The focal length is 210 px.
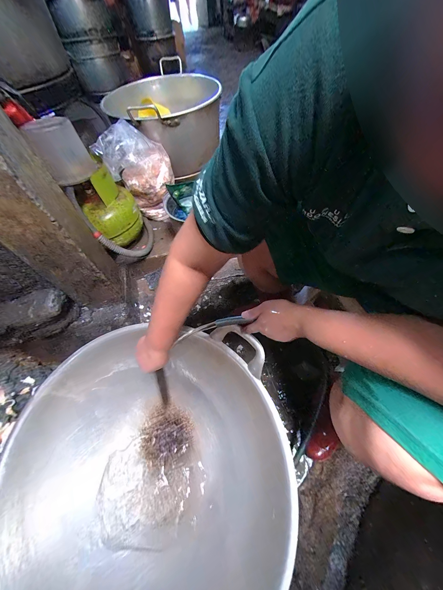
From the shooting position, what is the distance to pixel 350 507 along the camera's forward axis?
1.642 feet

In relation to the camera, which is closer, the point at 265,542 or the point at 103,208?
the point at 265,542

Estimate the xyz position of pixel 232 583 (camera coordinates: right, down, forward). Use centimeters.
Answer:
(2.2, 60.0, 43.4)

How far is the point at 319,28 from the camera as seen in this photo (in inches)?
5.37

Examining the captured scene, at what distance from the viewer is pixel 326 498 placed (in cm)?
53.0

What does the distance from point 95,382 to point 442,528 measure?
0.784 metres

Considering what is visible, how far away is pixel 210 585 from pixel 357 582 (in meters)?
0.301

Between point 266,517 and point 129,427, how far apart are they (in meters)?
0.448

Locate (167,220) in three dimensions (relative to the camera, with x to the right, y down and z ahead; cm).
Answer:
(-25.1, -34.4, 96.3)

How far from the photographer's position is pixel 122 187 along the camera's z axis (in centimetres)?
81.5

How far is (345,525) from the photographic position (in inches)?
19.21

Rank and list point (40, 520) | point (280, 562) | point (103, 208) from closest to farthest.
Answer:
1. point (280, 562)
2. point (40, 520)
3. point (103, 208)

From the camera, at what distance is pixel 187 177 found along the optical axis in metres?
0.983

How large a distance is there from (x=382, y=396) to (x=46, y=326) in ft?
2.735

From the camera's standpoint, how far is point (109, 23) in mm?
1307

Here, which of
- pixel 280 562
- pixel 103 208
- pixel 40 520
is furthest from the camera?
pixel 103 208

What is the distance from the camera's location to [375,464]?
0.278 meters

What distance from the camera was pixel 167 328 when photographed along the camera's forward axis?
0.409 meters

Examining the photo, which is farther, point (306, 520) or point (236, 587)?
point (306, 520)

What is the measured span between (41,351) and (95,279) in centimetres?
41.3

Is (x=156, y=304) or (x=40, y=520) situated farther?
(x=40, y=520)

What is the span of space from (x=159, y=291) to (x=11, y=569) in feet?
2.234

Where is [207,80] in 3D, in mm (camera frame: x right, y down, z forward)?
(-77, -1164, 1133)
